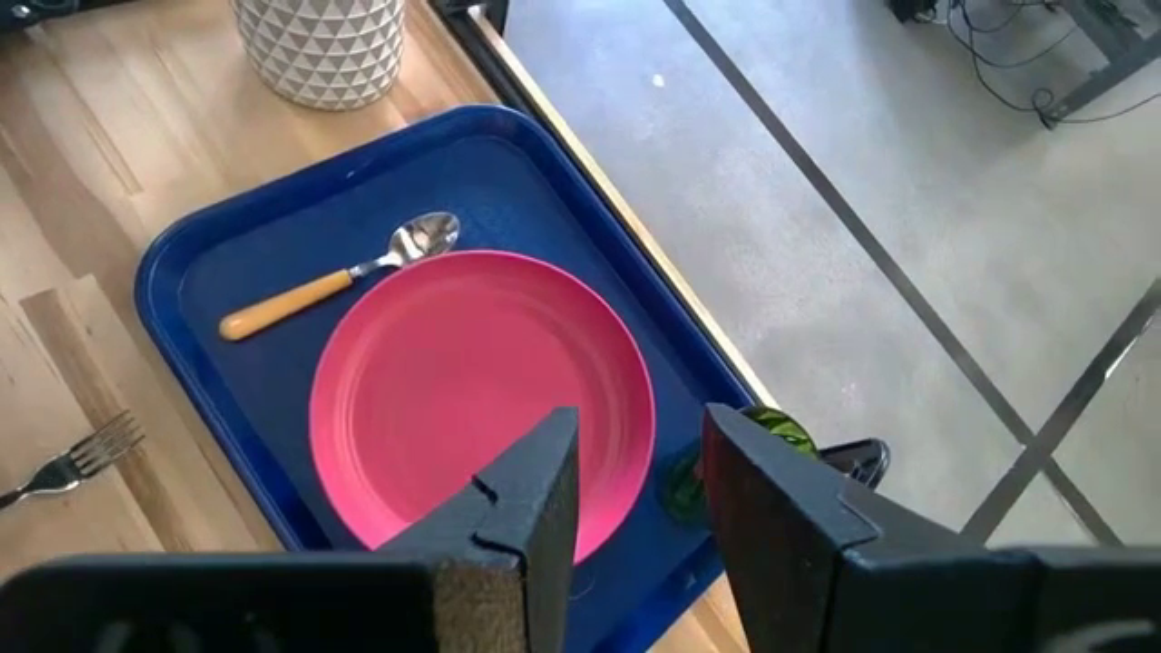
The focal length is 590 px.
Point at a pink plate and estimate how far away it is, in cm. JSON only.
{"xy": [481, 341], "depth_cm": 47.5}
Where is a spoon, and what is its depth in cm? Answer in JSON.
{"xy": [425, 236], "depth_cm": 48.3}
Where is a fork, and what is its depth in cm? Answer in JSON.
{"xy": [106, 445], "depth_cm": 38.6}
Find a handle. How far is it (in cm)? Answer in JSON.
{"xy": [243, 323], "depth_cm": 42.7}
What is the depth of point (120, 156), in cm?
45.2
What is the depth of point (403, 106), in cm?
54.3
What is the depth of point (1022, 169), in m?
2.270
